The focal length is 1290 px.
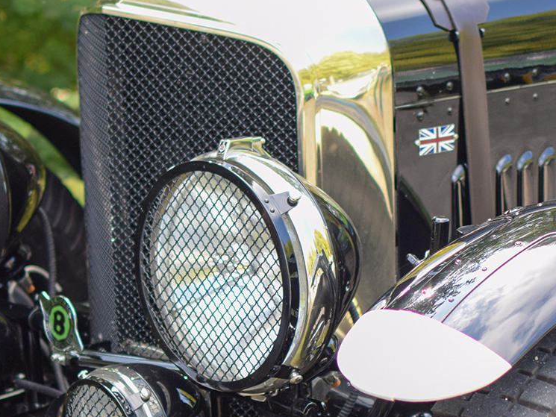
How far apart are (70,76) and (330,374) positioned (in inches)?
136

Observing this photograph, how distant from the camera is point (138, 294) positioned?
7.27ft

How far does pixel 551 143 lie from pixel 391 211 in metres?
0.41

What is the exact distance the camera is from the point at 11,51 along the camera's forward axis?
5.34 meters

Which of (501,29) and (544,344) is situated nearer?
(544,344)

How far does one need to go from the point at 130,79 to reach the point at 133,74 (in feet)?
0.04

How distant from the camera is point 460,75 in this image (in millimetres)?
2306

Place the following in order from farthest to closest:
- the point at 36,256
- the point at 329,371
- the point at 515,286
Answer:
the point at 36,256
the point at 329,371
the point at 515,286

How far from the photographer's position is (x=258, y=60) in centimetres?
219

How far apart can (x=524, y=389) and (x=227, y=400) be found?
619 millimetres

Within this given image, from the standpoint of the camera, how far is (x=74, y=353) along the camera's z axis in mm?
2453

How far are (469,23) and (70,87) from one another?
325cm

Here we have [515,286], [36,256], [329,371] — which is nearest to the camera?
[515,286]

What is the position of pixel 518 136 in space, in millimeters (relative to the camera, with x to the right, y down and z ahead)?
(447, -134, 2424)

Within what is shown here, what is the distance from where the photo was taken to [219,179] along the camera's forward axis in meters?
1.94

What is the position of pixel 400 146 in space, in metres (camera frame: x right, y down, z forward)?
(0.21, -0.11, 2.25)

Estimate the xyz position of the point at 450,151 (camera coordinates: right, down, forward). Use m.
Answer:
(0.31, -0.10, 2.32)

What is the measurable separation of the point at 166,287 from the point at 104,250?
541 mm

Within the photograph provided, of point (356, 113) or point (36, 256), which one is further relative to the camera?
point (36, 256)

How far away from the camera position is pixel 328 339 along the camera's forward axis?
1.94 meters

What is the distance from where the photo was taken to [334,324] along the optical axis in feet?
6.35

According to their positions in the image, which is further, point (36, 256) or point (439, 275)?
point (36, 256)

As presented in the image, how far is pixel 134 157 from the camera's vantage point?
2.45m
